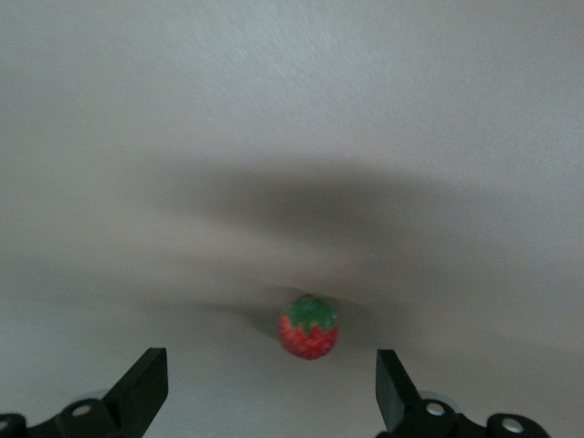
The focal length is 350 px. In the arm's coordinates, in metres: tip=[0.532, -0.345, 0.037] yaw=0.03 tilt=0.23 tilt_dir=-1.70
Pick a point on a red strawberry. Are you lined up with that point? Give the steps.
Red strawberry: pixel (307, 324)
Where the gripper would land: (277, 323)
Error right in the image ≈ 0.016 m
Error up in the image ≈ 0.004 m
Image right, in the arm's axes = (cos(yaw), sin(yaw)) = (cos(0.03), sin(0.03)) = (1.000, 0.030)
Image up, in the arm's axes = (-sin(yaw), cos(yaw)) = (-0.030, 1.000)
Move = error right · image right + error up · image up = 0.016 · (1.000, 0.030) + 0.004 · (-0.030, 1.000) = (0.016, 0.004) m
Goal = tip + move = (0.532, -0.345) + (0.016, 0.004) = (0.548, -0.341) m
Length of the move = √(0.016² + 0.004²) = 0.016 m
Lined up (within 0.02 m)? 0.016 < 0.02, so yes
